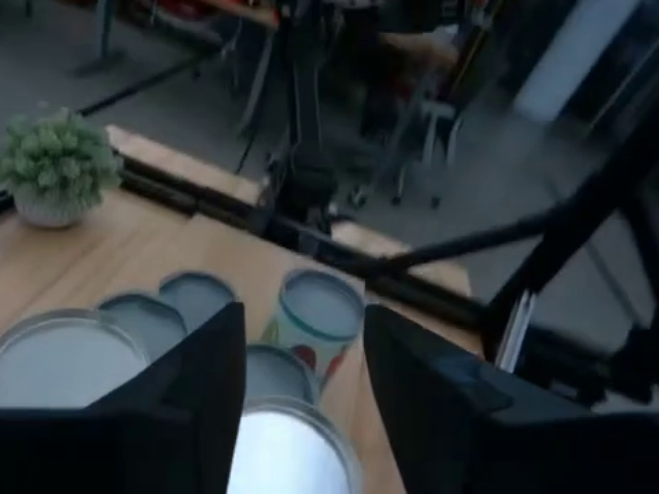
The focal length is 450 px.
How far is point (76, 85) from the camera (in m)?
2.906
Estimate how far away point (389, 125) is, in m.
2.901
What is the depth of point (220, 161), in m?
2.576
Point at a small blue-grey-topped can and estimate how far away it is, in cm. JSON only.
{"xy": [313, 327], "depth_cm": 28.7}
